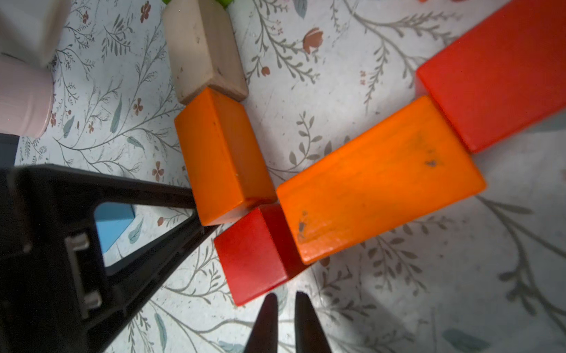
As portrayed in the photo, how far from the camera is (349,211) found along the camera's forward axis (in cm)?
7.6

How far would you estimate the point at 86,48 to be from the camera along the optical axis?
261mm

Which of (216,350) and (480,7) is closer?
(480,7)

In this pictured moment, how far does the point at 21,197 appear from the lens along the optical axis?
6.4 centimetres

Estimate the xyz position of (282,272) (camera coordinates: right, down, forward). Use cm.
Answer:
(0.0, 3.4, 8.7)

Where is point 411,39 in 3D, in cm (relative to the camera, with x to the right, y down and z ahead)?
(5.4, -5.4, 9.6)

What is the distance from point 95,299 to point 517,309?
0.14 m

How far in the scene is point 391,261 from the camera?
9.5 cm

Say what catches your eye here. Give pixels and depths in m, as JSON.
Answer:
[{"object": "red cube", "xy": [254, 255], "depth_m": 0.094}, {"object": "red brick", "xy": [525, 60], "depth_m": 0.057}, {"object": "orange brick", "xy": [378, 176], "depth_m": 0.072}, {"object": "tan block", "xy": [200, 42], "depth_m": 0.120}, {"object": "orange block", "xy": [218, 155], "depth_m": 0.108}]

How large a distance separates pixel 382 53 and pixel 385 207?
6.9 cm

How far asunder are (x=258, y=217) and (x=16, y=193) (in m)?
0.07

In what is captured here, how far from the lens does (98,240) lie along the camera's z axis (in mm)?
83

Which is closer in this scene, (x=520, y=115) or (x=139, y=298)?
(x=520, y=115)

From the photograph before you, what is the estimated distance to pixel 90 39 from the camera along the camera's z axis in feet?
0.84

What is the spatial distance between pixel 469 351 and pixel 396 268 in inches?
1.30

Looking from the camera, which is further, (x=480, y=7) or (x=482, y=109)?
(x=480, y=7)

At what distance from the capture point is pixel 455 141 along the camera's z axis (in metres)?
0.06

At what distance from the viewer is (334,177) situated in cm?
8.0
